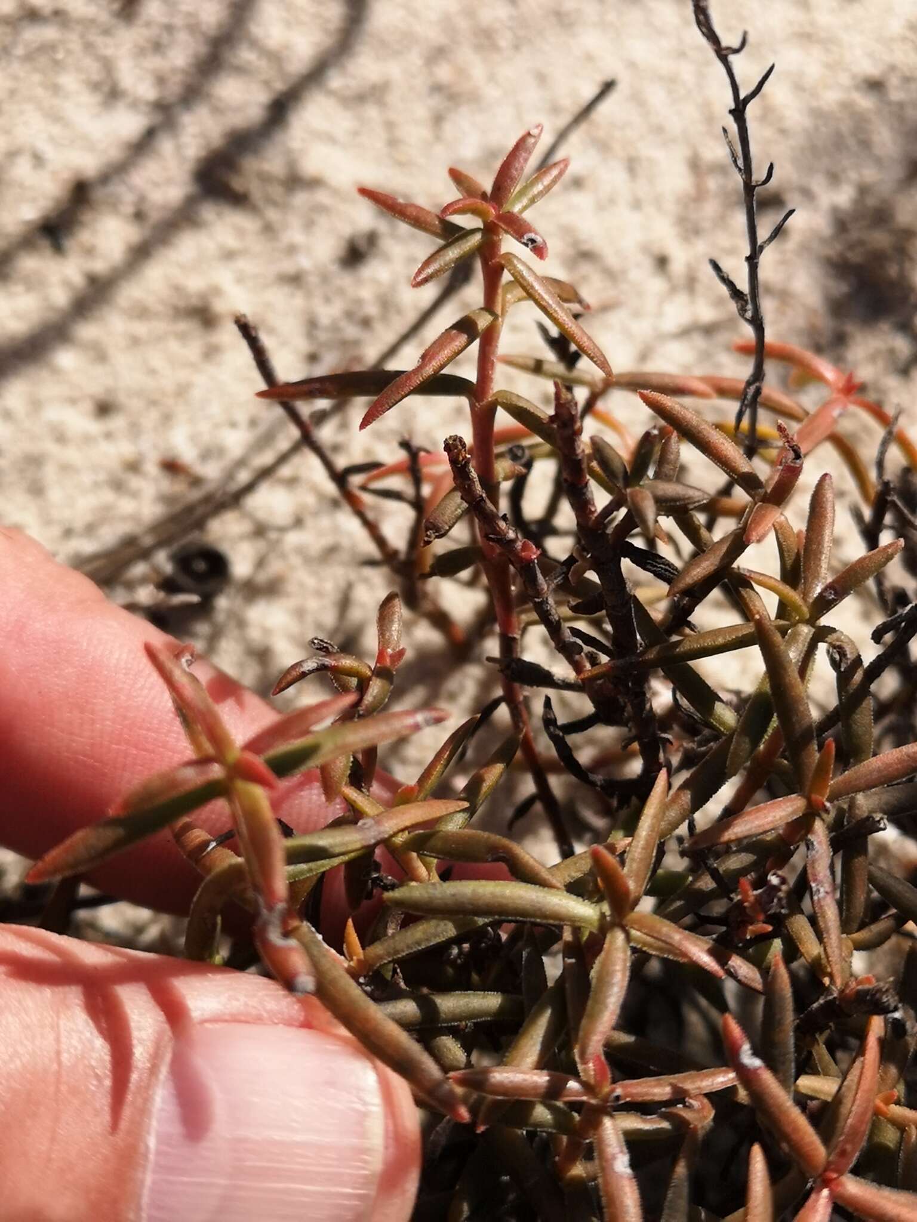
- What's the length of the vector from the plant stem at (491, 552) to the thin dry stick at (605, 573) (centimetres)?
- 1.5 cm
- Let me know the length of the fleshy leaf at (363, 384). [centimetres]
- 1.5 cm
